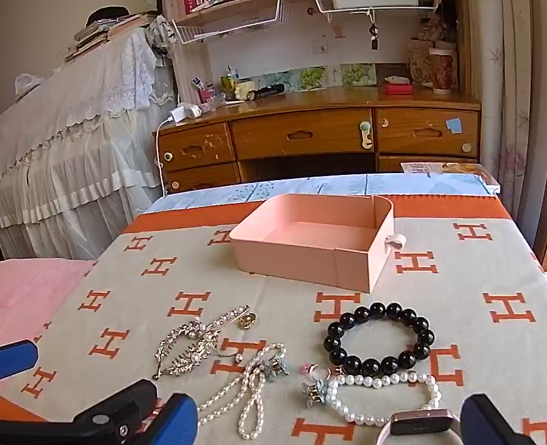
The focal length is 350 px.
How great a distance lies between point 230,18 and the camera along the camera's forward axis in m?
1.476

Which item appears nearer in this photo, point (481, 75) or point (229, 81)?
point (481, 75)

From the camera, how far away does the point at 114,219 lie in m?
1.470

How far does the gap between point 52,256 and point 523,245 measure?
203.6cm

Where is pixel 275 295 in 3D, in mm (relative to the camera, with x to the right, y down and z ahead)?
(2, 79, 373)

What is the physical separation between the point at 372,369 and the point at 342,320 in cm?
6.3

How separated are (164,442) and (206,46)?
1.828 m

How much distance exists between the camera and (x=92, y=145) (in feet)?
4.442

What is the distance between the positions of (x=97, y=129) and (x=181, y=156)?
1.453 feet

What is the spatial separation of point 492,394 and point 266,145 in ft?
3.647

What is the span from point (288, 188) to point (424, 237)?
0.292 meters

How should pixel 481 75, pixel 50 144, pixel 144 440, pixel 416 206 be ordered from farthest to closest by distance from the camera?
pixel 50 144 > pixel 481 75 > pixel 416 206 > pixel 144 440

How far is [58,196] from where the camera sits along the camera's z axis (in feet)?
4.918

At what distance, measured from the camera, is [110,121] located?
1.356 meters

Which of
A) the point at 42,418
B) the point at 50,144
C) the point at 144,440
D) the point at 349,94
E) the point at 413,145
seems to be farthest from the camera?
the point at 50,144

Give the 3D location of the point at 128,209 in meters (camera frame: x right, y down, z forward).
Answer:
(-0.619, -0.078, 1.414)

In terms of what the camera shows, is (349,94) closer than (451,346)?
No

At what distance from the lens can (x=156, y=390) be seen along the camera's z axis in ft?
0.507

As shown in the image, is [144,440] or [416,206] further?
[416,206]

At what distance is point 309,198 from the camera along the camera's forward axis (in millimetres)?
483

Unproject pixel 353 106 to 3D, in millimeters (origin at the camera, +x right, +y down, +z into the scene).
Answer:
(237, -376, 1059)

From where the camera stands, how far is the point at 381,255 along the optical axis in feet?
1.198

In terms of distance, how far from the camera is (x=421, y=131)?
1018mm
